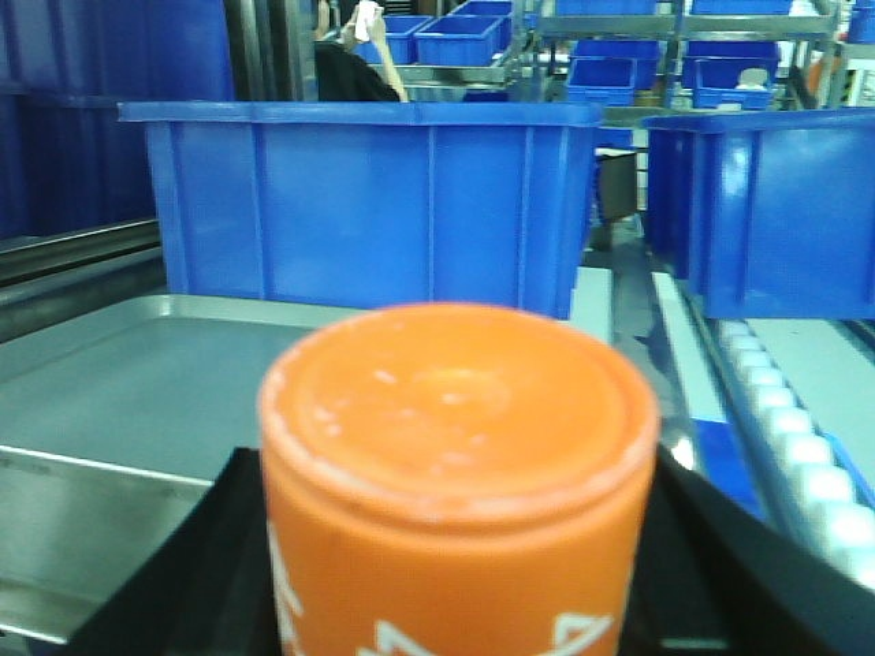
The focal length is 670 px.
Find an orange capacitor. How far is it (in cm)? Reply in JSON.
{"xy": [458, 453], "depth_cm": 7.6}
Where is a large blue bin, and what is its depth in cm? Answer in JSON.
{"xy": [362, 205], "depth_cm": 49.9}
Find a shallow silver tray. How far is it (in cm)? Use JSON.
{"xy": [125, 384], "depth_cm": 41.3}
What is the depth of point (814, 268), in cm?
54.1
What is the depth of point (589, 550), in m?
0.071
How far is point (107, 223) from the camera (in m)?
0.826
